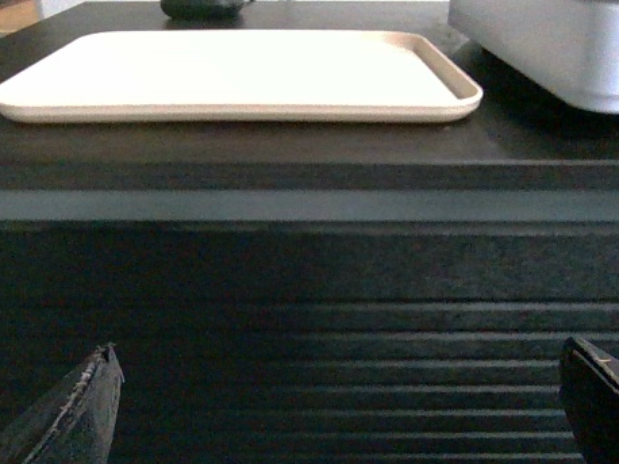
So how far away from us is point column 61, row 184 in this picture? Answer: The depth of point column 61, row 184 is 11.5 inches.
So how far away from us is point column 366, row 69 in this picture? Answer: The depth of point column 366, row 69 is 17.5 inches.
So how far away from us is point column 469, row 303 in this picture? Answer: The depth of point column 469, row 303 is 12.9 inches.
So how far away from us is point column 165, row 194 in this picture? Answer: The depth of point column 165, row 194 is 11.6 inches.
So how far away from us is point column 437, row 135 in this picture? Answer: The depth of point column 437, row 135 is 12.7 inches.
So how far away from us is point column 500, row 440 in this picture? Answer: The depth of point column 500, row 440 is 15.1 inches.
